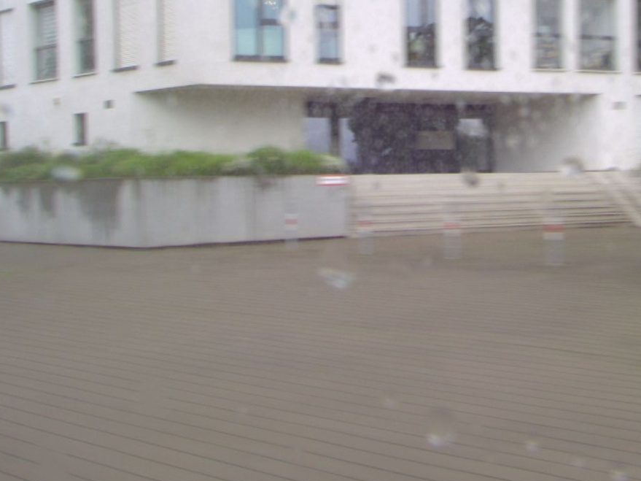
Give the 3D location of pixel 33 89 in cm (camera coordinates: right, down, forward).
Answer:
(-855, -441, 2247)

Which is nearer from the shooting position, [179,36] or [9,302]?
[9,302]

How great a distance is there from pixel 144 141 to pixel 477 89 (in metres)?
9.16

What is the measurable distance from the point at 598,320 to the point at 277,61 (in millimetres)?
13058

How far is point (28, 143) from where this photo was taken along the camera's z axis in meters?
22.8

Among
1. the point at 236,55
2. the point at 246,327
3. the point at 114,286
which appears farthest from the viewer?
the point at 236,55

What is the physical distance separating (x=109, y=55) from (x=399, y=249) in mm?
11015

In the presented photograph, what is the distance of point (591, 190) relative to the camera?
18.4 meters

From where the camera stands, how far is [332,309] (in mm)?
8193

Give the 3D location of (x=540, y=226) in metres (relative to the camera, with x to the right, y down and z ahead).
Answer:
(5.28, -0.30, 16.68)

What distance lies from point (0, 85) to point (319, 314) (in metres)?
19.4

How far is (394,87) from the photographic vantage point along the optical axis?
18953 millimetres

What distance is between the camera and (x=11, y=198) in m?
17.8

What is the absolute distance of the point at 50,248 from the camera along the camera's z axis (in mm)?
16145

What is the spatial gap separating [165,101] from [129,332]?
13.3m

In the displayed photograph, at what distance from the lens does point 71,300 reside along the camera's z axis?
965cm

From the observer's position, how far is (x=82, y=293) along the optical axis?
10228 mm

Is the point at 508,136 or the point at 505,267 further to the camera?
the point at 508,136

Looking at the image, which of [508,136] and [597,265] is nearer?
[597,265]

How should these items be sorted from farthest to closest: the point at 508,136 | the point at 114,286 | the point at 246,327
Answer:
the point at 508,136
the point at 114,286
the point at 246,327

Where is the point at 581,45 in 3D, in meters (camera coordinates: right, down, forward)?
(8.41, -6.02, 21.98)

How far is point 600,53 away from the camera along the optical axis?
20.7 m

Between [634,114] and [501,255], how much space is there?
11.0 m
